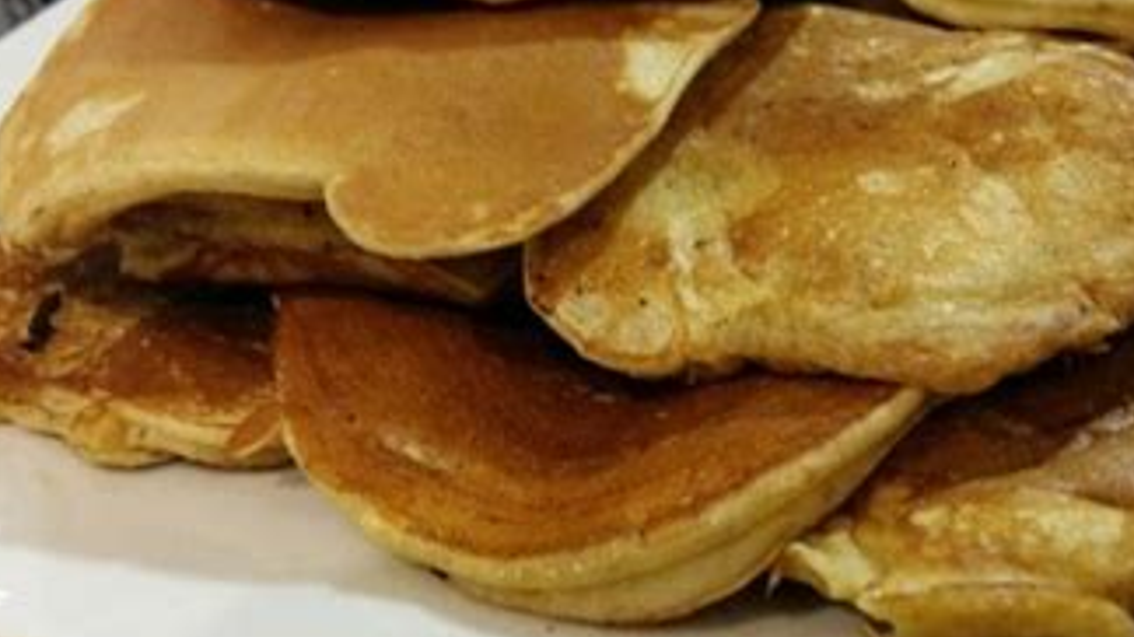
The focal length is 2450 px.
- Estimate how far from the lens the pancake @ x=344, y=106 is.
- Depth: 35.2 centimetres.
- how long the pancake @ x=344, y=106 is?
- It's 11.0 centimetres long.
